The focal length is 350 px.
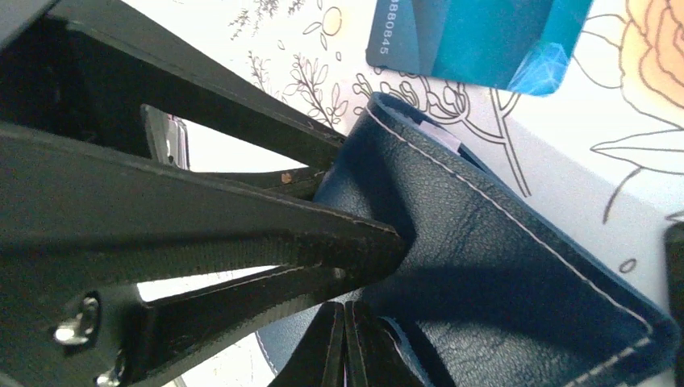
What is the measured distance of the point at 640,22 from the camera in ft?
0.201

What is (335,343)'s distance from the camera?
0.232ft

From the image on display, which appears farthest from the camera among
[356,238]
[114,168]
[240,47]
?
[240,47]

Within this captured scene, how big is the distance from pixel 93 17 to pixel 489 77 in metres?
0.086

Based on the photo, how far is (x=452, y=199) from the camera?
0.240 feet

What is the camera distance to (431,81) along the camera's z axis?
90mm

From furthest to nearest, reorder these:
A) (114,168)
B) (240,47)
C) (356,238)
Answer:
(240,47), (356,238), (114,168)

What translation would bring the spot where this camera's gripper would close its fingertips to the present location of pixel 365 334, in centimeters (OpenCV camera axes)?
(0.3, -0.5, -2.3)

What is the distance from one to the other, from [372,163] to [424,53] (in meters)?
0.034

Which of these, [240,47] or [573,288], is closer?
[573,288]

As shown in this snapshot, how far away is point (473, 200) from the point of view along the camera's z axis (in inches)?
2.78

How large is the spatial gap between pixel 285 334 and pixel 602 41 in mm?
114

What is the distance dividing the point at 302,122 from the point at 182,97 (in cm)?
2.9

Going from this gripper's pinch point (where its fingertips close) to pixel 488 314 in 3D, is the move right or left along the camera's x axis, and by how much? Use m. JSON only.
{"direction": "right", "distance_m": 0.028}

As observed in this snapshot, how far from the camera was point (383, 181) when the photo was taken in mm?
82

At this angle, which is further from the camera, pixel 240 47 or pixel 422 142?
pixel 240 47

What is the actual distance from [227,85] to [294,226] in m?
0.042

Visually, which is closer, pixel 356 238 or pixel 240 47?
pixel 356 238

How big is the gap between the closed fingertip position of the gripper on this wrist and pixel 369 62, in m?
0.074

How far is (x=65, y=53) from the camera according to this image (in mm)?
70

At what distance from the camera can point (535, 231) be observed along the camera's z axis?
6.4 cm

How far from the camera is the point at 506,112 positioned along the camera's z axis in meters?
0.078

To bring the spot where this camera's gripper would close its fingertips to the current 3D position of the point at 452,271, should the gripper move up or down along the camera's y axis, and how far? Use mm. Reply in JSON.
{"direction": "up", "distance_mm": 18}

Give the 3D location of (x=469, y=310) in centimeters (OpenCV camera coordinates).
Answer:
(2.7, 2.4, 7.3)

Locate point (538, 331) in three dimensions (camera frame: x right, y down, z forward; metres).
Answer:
(0.037, 0.025, 0.064)

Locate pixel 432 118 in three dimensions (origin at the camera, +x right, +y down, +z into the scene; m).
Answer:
(0.024, -0.020, 0.091)
